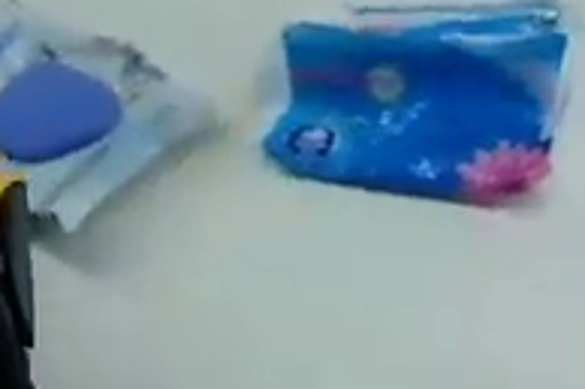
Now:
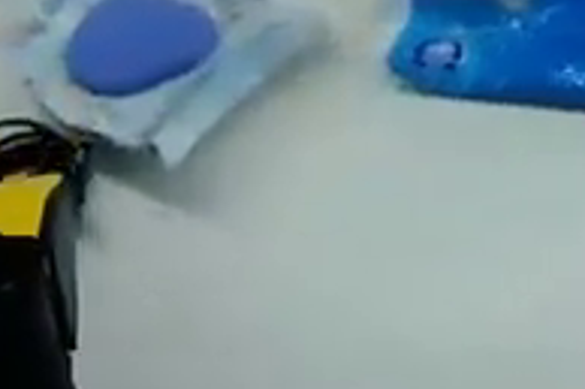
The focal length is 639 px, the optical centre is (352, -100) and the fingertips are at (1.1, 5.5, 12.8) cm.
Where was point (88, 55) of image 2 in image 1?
[7, 123]
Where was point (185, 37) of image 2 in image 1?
[92, 111]
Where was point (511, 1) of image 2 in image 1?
[383, 94]
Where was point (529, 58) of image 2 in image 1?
[394, 151]
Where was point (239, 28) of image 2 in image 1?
[139, 107]
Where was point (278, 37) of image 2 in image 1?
[172, 118]
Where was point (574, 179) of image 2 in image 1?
[436, 262]
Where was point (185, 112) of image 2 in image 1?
[82, 183]
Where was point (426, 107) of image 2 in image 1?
[301, 189]
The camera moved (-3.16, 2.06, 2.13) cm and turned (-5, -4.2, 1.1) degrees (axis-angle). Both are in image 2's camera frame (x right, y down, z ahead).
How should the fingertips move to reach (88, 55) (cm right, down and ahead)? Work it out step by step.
Same point in image 1: (7, 123)
Lens distortion: too large to triangulate
Depth ≈ 32.0 cm
Right of the camera ≈ -14.4 cm
Down from the camera ≈ 8.5 cm
From the fingertips = (right, down, depth) - fingertips = (-14.4, 8.5, 32.0) - (1.1, 5.5, 12.8) = (-15.5, 3.0, 19.2) cm
Would closing now pinch that exact spot? no
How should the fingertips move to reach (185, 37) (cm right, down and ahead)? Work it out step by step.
Same point in image 1: (92, 111)
Lens distortion: too large to triangulate
Depth ≈ 31.0 cm
Right of the camera ≈ -8.4 cm
Down from the camera ≈ 6.9 cm
From the fingertips = (right, down, depth) - fingertips = (-8.4, 6.9, 31.0) - (1.1, 5.5, 12.8) = (-9.5, 1.4, 18.2) cm
Would closing now pinch that exact spot? no
